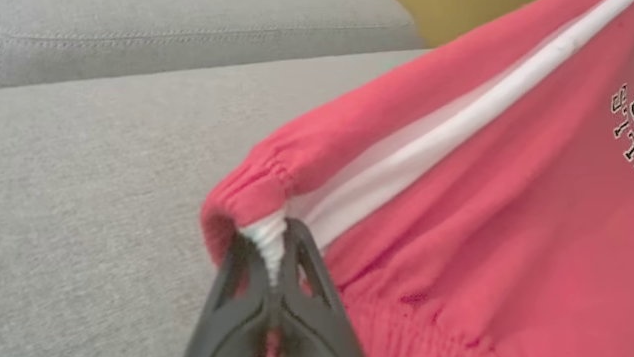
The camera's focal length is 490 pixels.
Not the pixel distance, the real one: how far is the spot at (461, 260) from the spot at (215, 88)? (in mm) roughly 209 millimeters
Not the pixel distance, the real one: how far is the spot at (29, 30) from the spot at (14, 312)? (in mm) roughly 354 millimeters
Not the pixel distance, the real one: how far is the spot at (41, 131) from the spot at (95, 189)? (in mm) roughly 60 millimeters
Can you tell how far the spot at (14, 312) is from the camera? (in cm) roughly 14.4 centimeters
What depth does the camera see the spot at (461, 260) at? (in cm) roughly 13.9 centimeters
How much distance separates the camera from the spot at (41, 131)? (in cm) roughly 22.9 centimeters
